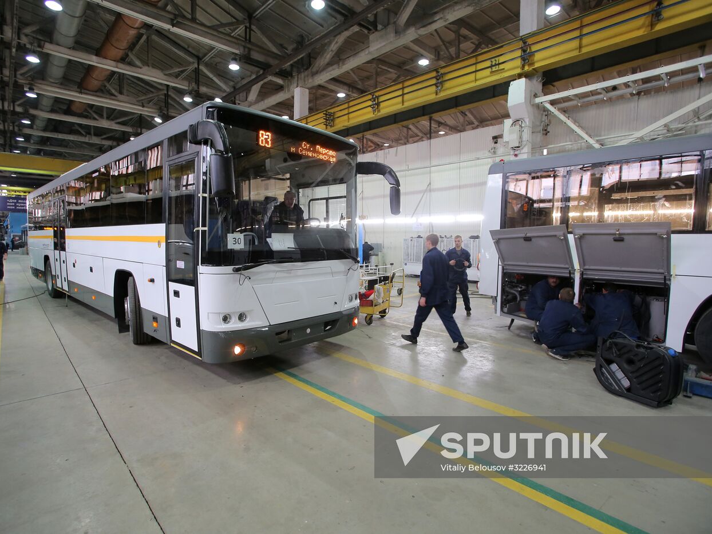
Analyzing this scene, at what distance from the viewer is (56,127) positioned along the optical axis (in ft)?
65.8

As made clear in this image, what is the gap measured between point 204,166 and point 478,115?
1986 centimetres

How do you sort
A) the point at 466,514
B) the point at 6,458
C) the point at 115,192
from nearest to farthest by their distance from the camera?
the point at 466,514 → the point at 6,458 → the point at 115,192

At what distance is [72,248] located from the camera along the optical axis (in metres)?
7.80

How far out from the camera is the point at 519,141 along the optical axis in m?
9.59

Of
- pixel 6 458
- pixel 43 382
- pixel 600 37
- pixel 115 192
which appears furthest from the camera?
pixel 600 37

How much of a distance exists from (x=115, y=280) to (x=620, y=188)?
8.47 m

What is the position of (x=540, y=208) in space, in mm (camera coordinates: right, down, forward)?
(3490, -1118, 6944)

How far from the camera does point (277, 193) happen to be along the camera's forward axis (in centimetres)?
432

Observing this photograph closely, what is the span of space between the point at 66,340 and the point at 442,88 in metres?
10.9

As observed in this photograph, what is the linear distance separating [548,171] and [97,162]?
27.8 feet

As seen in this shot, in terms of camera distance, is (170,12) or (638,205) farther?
(170,12)

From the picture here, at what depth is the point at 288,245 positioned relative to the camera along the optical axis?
4317mm

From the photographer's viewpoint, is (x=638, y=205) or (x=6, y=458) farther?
(x=638, y=205)

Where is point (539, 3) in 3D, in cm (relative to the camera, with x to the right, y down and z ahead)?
(454, -655, 909)

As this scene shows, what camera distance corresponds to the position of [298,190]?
4.57 meters

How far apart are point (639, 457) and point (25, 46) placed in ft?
51.0

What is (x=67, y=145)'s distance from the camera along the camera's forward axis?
23.4m

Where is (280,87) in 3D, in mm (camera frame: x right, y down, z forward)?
(-3446, -8174, 16294)

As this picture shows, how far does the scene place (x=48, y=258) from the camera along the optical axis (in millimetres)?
10037

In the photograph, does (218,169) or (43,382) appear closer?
(218,169)

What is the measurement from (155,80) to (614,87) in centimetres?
1561

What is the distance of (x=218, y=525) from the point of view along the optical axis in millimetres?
2243
